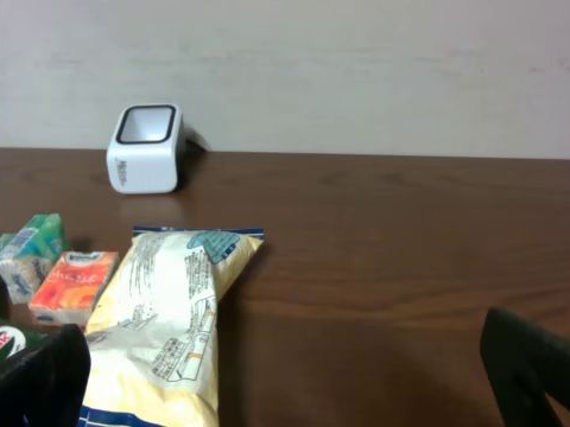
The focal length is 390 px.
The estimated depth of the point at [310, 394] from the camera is 0.262 m.
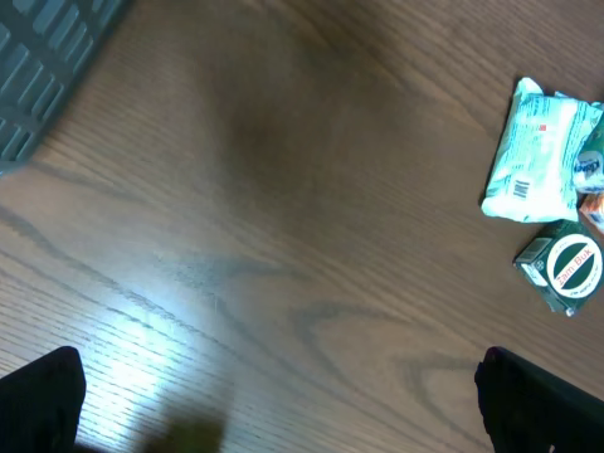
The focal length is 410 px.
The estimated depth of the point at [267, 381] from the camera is 0.338 m.
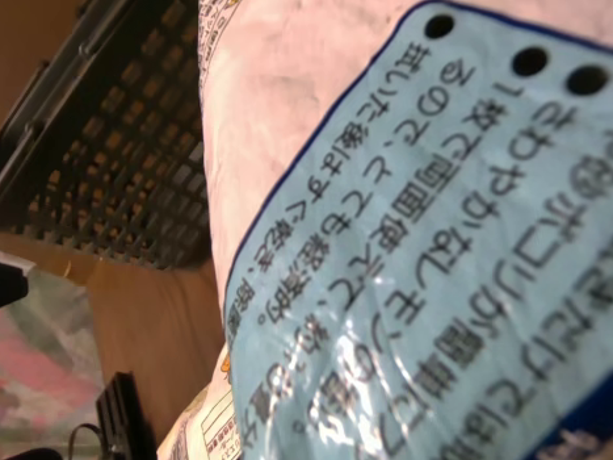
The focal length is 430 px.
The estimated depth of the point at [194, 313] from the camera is 0.605 m.
